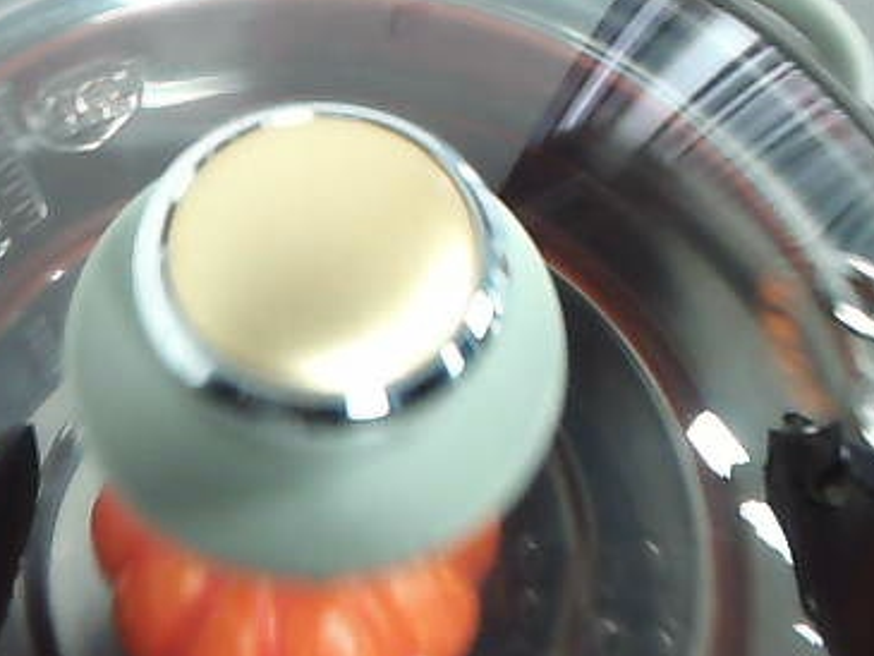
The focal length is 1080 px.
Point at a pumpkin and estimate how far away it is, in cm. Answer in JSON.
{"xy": [286, 645], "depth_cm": 20.6}
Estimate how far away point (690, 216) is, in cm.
24.6
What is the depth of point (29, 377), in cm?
25.7
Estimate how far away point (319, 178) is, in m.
0.14
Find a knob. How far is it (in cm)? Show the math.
Location: (317, 310)
Edges: (149, 186), (486, 523)
Size in pixels = √((486 - 149)² + (523 - 186)²) = 477 px
Actual size ≈ 6.5 cm
Distance = focal length × actual size / size in pixels = 1080 × 6.5 / 477 = 14.7 cm
